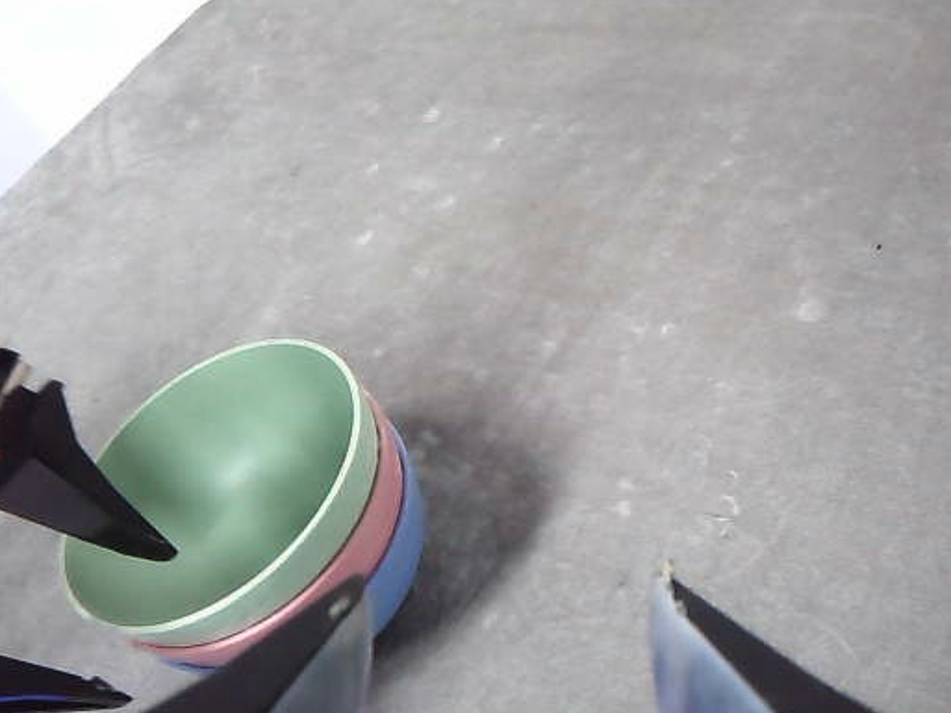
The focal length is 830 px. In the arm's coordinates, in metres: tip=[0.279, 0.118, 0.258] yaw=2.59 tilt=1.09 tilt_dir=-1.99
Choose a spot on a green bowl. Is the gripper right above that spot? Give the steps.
Green bowl: at (240, 465)
Going straight down, the gripper lands: below the image
Gap right in the image ≈ -0.194 m
Gap up in the image ≈ 0.205 m
Image right, in the arm's axes = (cos(yaw), sin(yaw)) = (cos(2.59), sin(2.59)) = (-0.852, 0.524)
Image up, in the arm's axes = (-sin(yaw), cos(yaw)) = (-0.524, -0.852)
Move = gap right × image right + gap up × image up = -0.194 × (-0.852, 0.524) + 0.205 × (-0.524, -0.852) = (0.058, -0.276) m
Target = tip + move = (0.279, 0.118) + (0.058, -0.276) = (0.337, -0.158) m
Distance to move = √(0.058² + (-0.276)²) = 0.282 m
Lined up (within 0.02 m)? 0.282 ≥ 0.02, so no
